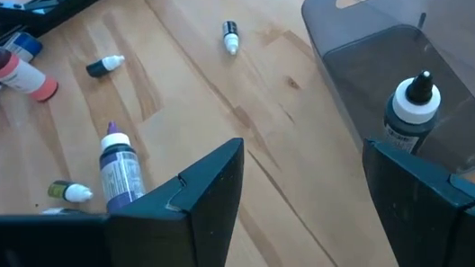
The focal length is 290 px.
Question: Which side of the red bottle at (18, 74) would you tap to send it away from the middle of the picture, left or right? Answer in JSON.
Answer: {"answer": "right"}

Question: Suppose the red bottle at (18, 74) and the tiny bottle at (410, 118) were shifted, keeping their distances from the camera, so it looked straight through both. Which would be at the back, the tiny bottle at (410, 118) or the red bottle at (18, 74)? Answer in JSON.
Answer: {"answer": "the red bottle"}

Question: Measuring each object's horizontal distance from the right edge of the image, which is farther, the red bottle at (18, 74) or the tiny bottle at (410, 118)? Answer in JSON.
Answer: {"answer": "the red bottle"}

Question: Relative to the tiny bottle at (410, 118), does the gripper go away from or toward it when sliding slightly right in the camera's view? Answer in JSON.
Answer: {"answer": "toward"}

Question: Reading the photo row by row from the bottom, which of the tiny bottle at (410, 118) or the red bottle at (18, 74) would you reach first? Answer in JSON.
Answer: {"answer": "the tiny bottle"}

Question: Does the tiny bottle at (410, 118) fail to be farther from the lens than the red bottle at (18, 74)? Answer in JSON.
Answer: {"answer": "yes"}

